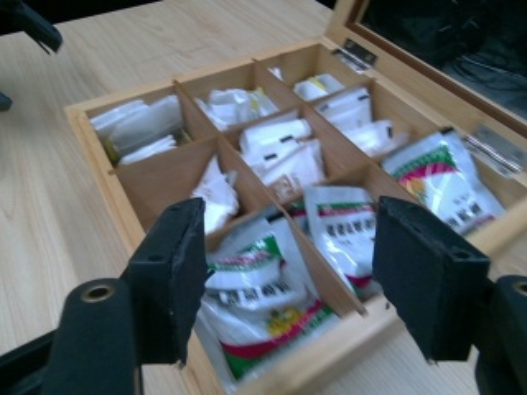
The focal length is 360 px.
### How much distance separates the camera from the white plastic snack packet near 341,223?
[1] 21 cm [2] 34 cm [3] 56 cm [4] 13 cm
1

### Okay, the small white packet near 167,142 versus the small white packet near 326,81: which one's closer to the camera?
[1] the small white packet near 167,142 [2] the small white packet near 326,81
1

